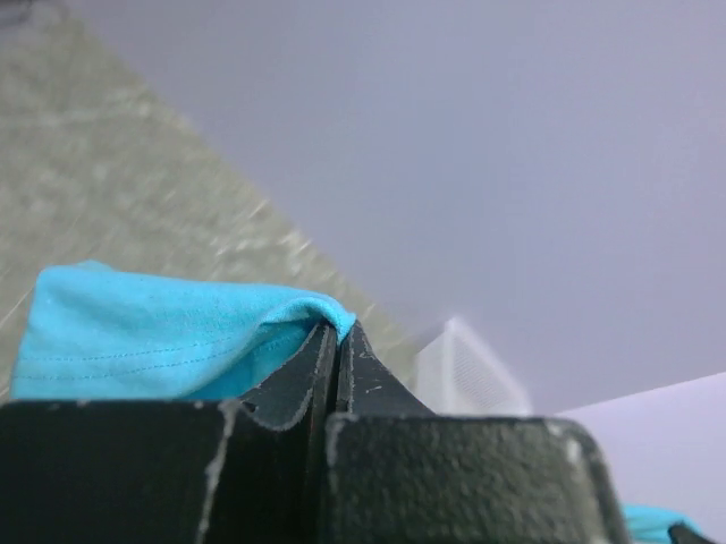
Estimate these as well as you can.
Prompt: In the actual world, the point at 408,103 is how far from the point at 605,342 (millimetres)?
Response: They're about 597 millimetres apart.

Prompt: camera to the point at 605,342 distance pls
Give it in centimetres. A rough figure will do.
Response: It's about 85 centimetres away.

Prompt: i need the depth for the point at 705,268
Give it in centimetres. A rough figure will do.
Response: It's 70 centimetres away.

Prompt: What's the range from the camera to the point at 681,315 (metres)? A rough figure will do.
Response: Its depth is about 0.77 metres.

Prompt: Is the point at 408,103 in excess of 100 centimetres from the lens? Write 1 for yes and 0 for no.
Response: 0

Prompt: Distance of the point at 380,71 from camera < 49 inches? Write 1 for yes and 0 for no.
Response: 1

